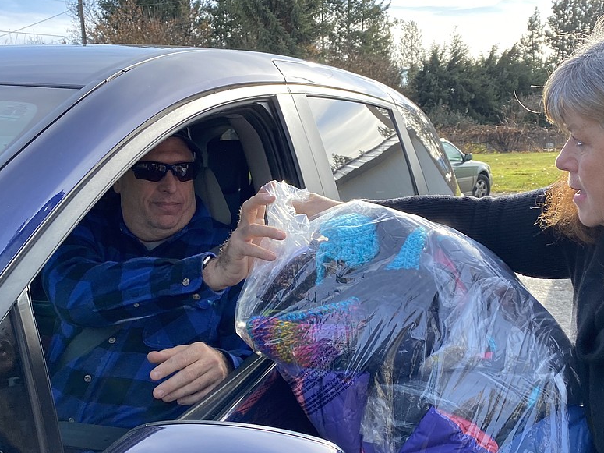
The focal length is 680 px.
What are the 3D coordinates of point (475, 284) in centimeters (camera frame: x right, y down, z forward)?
(39, 13, 148)

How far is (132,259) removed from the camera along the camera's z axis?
2056 millimetres

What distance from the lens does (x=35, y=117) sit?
1257mm

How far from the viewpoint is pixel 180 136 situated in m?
2.18

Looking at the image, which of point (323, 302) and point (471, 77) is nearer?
point (323, 302)

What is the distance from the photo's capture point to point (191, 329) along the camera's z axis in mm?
1805

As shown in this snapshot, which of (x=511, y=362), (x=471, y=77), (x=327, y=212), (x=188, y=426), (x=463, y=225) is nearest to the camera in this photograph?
(x=188, y=426)

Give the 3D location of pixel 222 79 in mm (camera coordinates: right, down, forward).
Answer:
(-196, -365, 1726)

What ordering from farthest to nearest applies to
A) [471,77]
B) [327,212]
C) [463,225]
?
[471,77] → [463,225] → [327,212]

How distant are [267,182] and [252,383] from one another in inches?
30.3

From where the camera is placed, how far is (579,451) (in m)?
1.32

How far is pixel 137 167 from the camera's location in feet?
6.81

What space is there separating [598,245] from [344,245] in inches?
25.3

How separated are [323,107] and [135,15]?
28715mm

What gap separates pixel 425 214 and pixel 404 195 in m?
0.78

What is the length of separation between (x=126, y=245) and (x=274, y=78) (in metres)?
0.73

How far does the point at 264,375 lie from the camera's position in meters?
1.58

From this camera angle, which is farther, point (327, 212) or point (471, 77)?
point (471, 77)

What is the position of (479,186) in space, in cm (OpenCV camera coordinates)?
(367, -82, 1386)

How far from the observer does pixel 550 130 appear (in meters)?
28.9

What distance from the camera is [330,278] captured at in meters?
1.45

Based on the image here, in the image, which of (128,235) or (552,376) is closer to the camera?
(552,376)

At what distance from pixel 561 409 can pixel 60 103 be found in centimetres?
114
